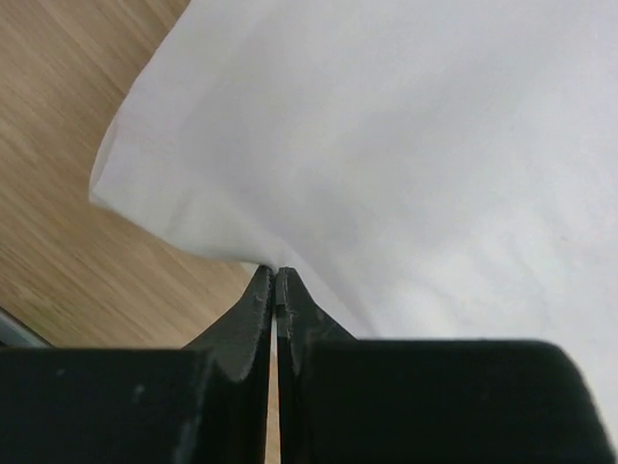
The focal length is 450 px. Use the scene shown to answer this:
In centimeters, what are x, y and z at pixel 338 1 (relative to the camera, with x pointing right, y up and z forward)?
(1.1, 8.6, 16.7)

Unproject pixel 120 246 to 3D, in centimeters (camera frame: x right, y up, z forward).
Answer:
(-7.7, -0.6, 18.0)

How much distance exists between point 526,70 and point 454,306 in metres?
0.111

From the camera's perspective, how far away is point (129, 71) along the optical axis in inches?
6.28

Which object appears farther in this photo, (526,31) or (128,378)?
(526,31)

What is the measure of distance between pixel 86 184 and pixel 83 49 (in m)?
0.049

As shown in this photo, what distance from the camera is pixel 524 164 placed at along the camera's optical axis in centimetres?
20.6

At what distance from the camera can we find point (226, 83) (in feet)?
0.552

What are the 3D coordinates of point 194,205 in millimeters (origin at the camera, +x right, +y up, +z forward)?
(-46, 11, 180)

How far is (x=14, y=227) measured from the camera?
6.65 inches

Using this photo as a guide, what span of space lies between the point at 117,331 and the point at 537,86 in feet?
0.685

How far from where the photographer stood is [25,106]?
0.156 metres

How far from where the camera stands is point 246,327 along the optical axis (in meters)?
0.094

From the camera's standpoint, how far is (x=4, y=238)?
6.67 inches

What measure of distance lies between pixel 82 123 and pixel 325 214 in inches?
4.01

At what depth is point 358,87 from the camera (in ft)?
0.588

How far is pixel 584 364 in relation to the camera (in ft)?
0.840

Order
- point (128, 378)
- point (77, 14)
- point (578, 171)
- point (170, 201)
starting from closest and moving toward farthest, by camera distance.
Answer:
point (128, 378) < point (77, 14) < point (170, 201) < point (578, 171)

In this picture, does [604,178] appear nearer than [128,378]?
No

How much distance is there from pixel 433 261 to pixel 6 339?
0.190 metres

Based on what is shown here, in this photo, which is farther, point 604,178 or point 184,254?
point 604,178

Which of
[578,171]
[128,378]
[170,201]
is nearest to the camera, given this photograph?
[128,378]

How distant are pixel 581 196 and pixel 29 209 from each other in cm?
24.3
